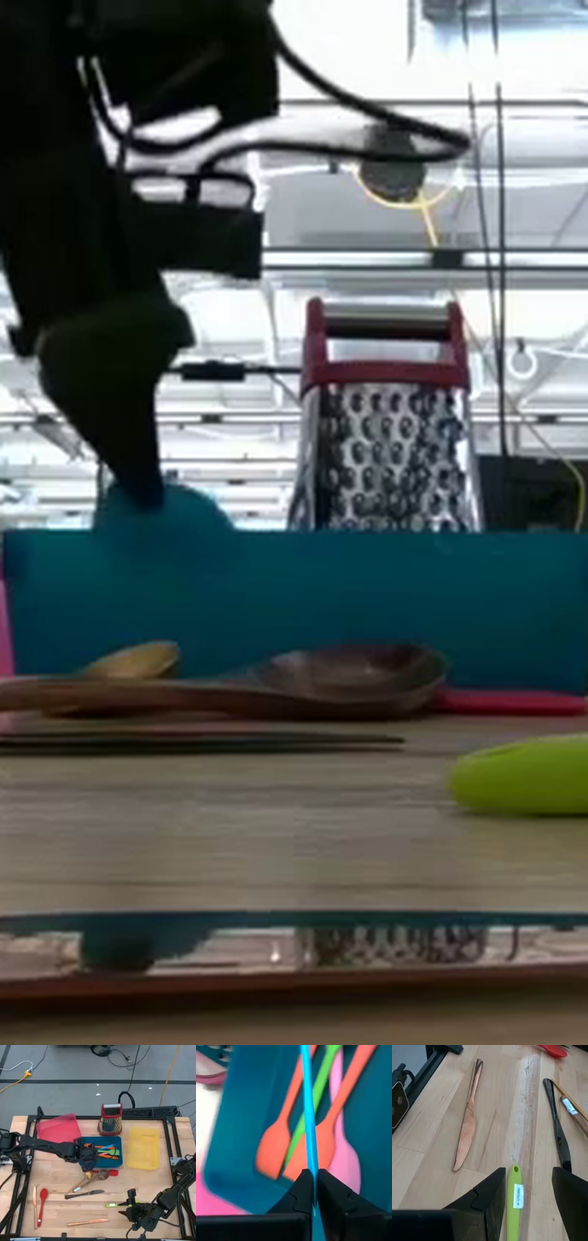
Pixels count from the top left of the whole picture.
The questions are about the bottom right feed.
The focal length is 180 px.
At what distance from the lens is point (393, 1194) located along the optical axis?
19.3 cm

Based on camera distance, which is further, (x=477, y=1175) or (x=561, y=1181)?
(x=477, y=1175)

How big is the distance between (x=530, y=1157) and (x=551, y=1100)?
0.464ft

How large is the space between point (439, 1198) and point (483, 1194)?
14.5 centimetres

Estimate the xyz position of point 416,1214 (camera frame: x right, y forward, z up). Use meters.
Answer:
(-0.014, 0.037, -0.014)

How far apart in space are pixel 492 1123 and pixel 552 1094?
0.496ft

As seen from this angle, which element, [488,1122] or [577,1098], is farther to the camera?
[577,1098]

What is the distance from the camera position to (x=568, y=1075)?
0.40 meters

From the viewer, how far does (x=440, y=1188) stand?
0.20m

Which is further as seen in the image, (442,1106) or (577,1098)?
(577,1098)

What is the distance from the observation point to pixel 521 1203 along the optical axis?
20.0 centimetres

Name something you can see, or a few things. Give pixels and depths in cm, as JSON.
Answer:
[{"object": "dark knife", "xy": [557, 1126], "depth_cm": 29.4}, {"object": "copper knife", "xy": [467, 1115], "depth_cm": 26.6}, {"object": "green utensil", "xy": [515, 1203], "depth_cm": 19.9}]

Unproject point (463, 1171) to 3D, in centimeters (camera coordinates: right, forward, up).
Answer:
(-3.1, 22.1, -3.5)

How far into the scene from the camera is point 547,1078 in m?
0.36

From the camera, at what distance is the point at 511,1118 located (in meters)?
0.28

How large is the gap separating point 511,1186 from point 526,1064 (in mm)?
283

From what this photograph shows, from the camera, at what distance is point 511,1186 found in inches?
8.31

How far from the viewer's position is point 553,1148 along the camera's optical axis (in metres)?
0.27
